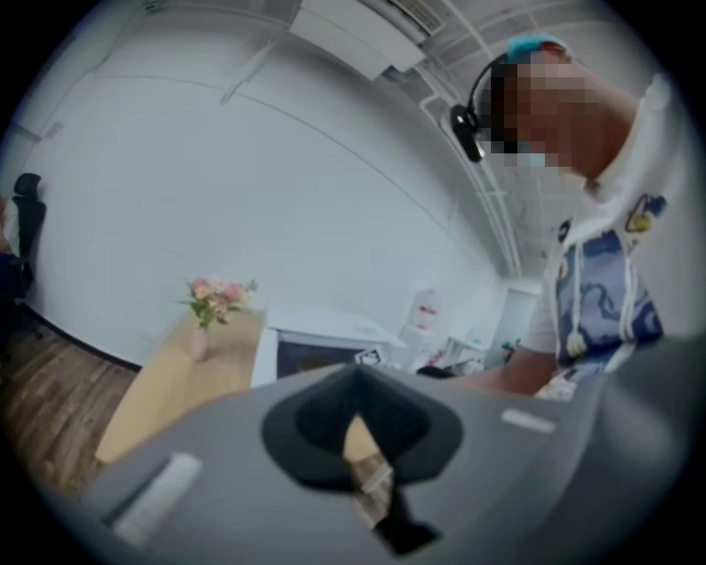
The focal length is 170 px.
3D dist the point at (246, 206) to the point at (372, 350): 1.096 m
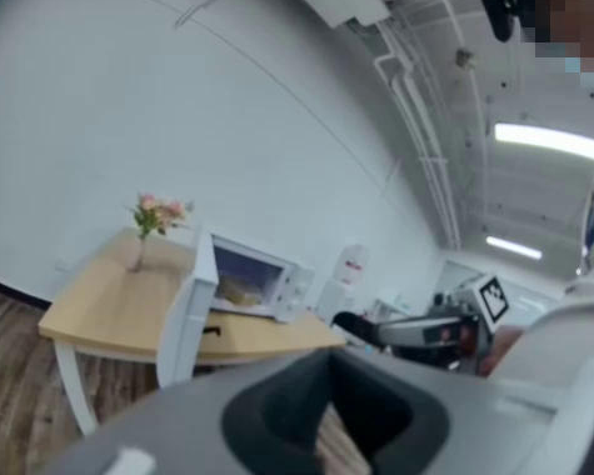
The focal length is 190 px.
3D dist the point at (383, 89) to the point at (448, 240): 3.960 m
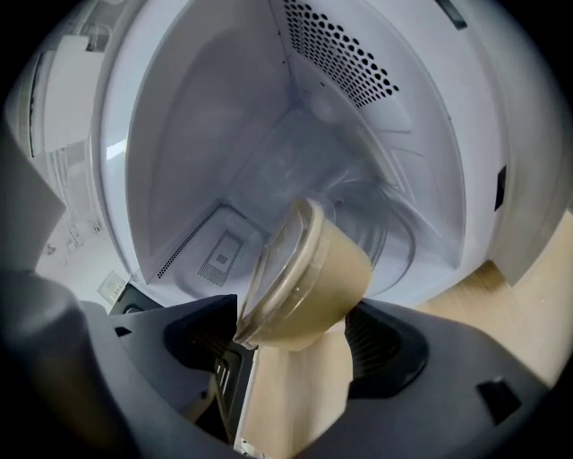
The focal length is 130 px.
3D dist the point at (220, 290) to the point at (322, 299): 0.234 m
